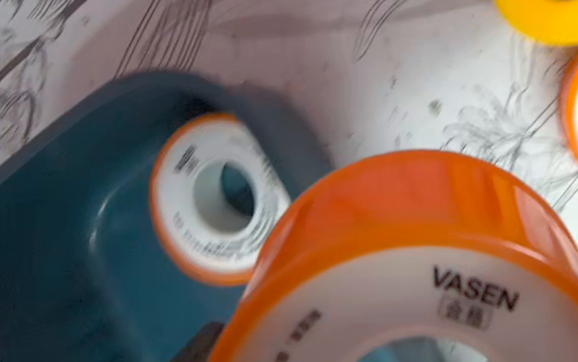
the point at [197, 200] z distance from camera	25.2cm
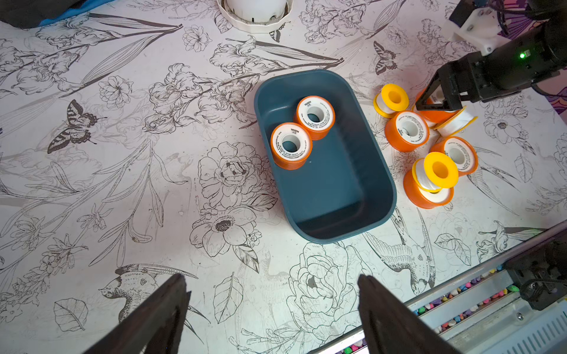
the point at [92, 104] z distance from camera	34.0cm
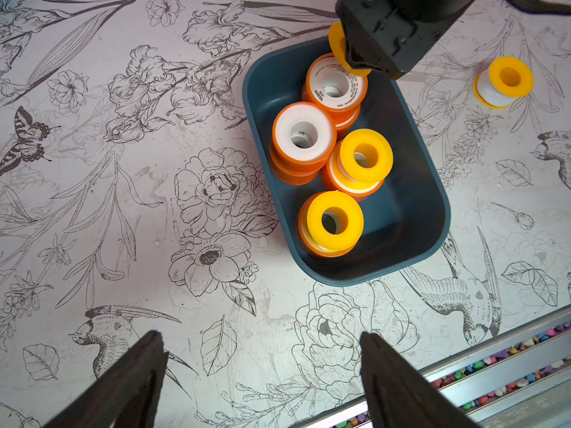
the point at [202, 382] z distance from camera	25.7cm
